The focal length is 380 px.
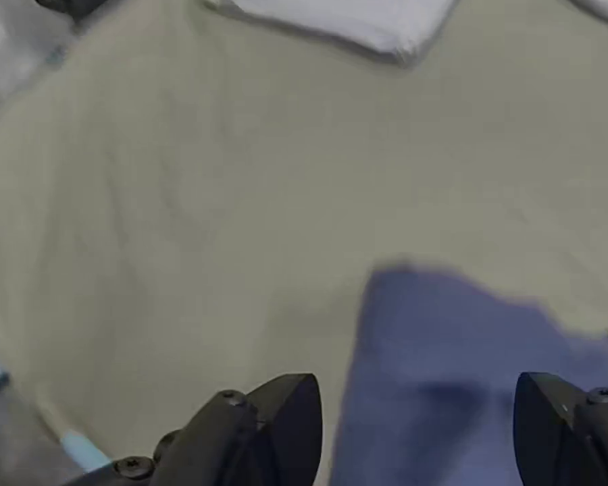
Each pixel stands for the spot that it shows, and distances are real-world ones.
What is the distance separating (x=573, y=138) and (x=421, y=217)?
0.550 ft

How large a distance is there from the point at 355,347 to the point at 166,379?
0.368 ft

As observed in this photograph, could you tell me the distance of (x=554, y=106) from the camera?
27.3cm

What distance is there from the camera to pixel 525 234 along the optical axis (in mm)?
227

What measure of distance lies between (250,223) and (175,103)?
0.131m

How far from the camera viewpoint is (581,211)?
0.230 meters

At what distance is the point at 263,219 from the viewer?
0.805 feet

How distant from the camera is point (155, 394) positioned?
8.24 inches

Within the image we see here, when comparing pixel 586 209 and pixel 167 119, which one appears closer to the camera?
pixel 586 209

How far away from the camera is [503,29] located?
1.046 feet

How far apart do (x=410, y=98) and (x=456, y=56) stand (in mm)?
79

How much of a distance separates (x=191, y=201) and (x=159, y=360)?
4.06 inches

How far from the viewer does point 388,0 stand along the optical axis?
0.317 meters

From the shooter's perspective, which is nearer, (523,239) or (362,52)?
(523,239)

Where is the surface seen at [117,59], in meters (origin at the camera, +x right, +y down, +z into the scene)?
(-0.194, -0.168, 0.327)

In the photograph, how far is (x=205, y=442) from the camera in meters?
0.075

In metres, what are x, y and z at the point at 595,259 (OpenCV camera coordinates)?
(0.202, 0.016, 0.215)

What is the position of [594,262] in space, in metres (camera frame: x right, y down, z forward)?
(0.201, 0.018, 0.214)

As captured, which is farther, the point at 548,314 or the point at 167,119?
the point at 167,119

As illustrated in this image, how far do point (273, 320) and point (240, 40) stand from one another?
0.246m

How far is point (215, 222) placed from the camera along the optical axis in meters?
0.247
